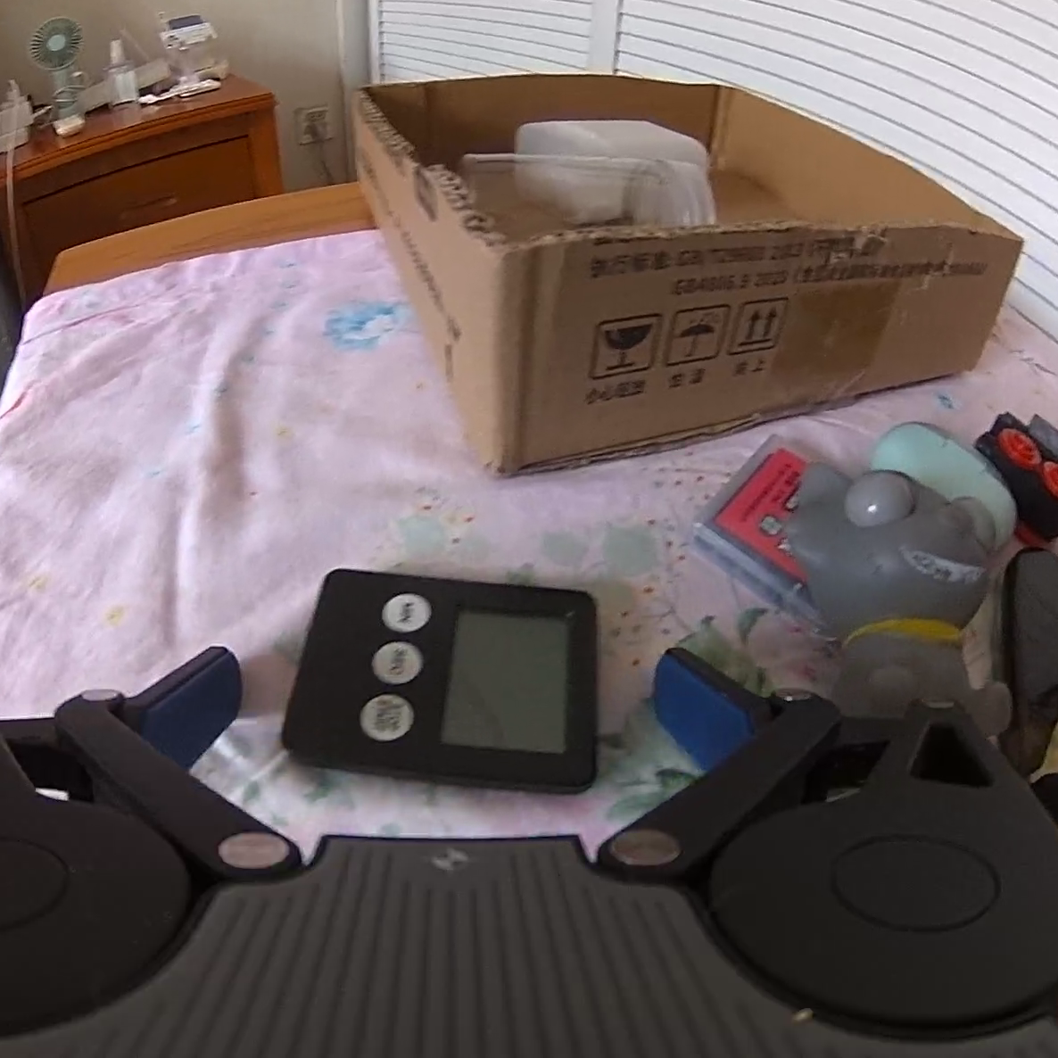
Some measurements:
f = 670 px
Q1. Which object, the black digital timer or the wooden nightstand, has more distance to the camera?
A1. The wooden nightstand

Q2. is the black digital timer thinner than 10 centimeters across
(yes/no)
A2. Yes

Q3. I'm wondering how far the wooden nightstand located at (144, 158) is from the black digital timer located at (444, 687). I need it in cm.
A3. Approx. 99.8 centimeters

